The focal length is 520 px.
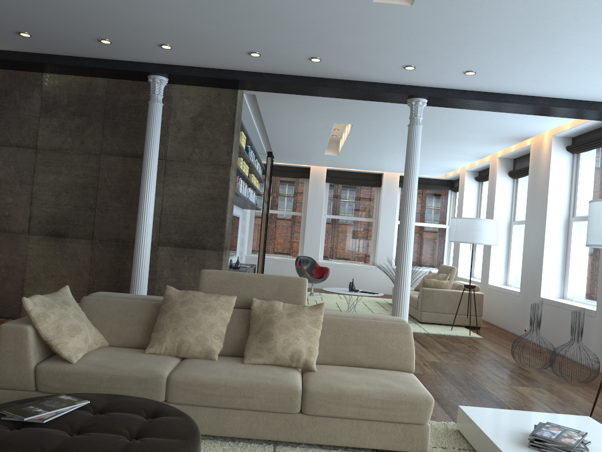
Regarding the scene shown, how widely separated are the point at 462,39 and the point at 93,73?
4037 mm

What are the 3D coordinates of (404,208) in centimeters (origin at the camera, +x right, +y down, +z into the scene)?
(116, -19, 584)

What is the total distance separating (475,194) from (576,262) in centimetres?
435

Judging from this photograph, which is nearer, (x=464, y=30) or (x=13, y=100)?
(x=464, y=30)

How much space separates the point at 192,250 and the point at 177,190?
73 centimetres

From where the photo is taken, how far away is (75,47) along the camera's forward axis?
542cm

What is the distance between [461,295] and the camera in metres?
8.37

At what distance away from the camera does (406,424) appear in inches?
119

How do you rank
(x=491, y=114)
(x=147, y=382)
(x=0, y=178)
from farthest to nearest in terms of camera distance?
(x=491, y=114), (x=0, y=178), (x=147, y=382)

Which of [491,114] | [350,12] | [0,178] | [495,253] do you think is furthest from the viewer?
[495,253]

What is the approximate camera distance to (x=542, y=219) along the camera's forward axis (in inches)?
299

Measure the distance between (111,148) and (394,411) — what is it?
4.60 m

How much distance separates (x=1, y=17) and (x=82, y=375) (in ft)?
11.7

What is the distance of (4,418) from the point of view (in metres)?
2.22

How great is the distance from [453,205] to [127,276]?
9.33 meters

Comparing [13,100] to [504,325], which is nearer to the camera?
[13,100]

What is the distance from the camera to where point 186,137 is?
6.12 m

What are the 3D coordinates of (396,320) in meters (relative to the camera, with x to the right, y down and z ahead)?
(0.70, 0.69, 3.81)

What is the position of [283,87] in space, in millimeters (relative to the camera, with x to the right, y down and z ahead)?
(-202, -1554, 5877)

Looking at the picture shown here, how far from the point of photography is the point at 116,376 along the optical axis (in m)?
3.01

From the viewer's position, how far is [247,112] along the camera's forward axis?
25.2 feet

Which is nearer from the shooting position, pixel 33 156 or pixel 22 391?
pixel 22 391

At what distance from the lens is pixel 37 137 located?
241 inches
